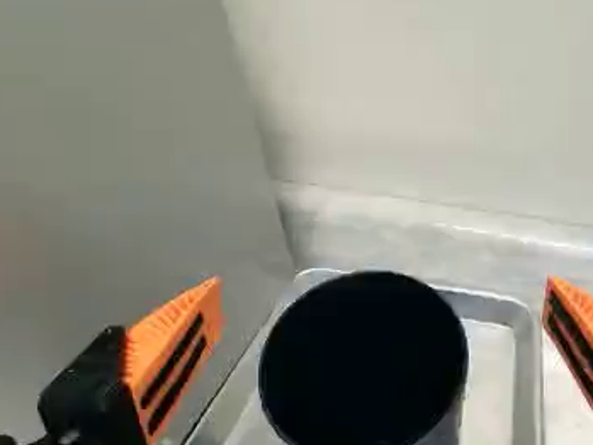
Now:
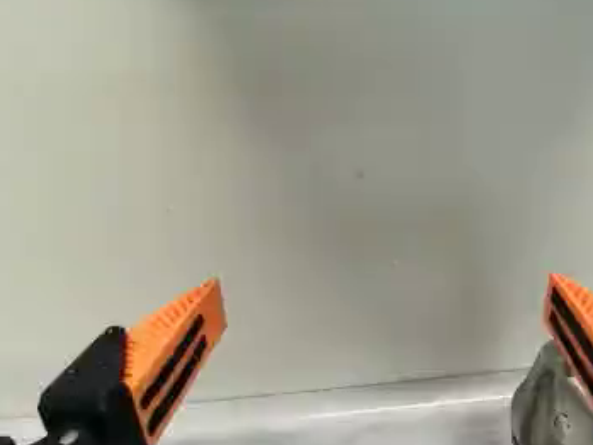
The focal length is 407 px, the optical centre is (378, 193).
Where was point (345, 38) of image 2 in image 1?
out of view
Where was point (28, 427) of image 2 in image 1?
[358, 200]
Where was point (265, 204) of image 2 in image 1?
out of view
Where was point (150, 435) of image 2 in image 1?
on the gripper
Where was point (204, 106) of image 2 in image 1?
out of view
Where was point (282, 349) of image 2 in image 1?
out of view
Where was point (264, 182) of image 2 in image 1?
out of view
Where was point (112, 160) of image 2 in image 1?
out of view
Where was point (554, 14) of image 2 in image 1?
out of view
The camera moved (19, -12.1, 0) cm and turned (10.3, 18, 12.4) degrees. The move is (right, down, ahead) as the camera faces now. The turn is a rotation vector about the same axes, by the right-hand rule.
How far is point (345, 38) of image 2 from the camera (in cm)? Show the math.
Match in image 1: out of view, so can't triangulate
Depth: about 24.0 cm
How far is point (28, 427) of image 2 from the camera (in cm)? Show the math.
Match in image 1: (358, 200)
Lens distortion: too large to triangulate
Depth: about 36.4 cm
